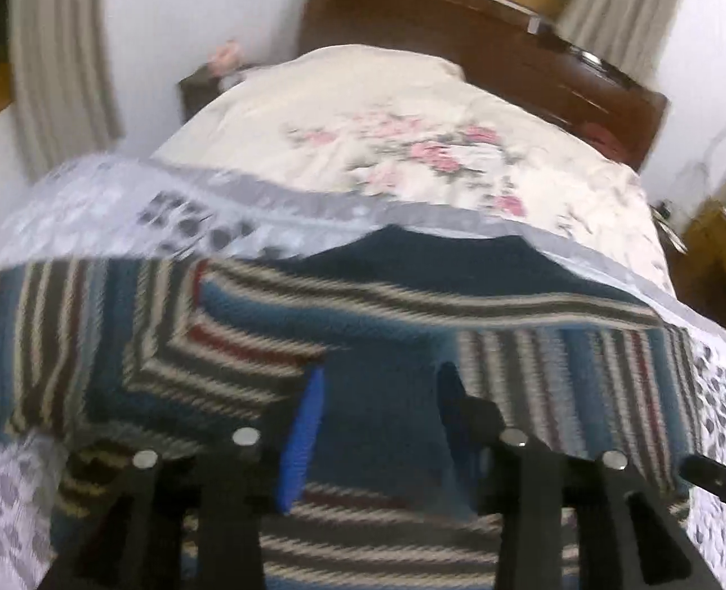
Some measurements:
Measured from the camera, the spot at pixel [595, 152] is 45.3 inches away.
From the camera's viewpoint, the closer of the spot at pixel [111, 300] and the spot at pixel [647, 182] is the spot at pixel [111, 300].
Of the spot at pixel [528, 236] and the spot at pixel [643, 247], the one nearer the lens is the spot at pixel [528, 236].
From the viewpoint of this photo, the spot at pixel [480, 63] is 46.5 inches away.
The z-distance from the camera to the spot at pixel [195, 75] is 50.8 inches.
